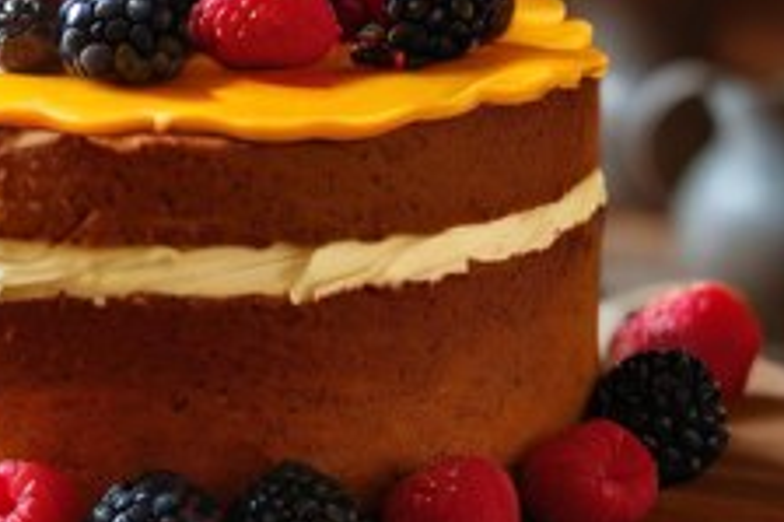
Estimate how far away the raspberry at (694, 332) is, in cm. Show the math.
Endpoints: (625, 313), (758, 360)
Physical size ~ 3.0 cm
Size in pixels = sqrt((758 - 625)**2 + (360 - 313)**2) = 141 px
Focal length ~ 5490 px
Depth = focal length * physical size / size in pixels = 5490 * 3.0 / 141 = 116.8 cm
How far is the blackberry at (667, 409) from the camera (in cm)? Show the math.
Endpoints: (610, 364), (714, 465)
Physical size ~ 3.0 cm
Size in pixels = sqrt((714 - 610)**2 + (465 - 364)**2) = 145 px
Depth = focal length * physical size / size in pixels = 5490 * 3.0 / 145 = 113.6 cm
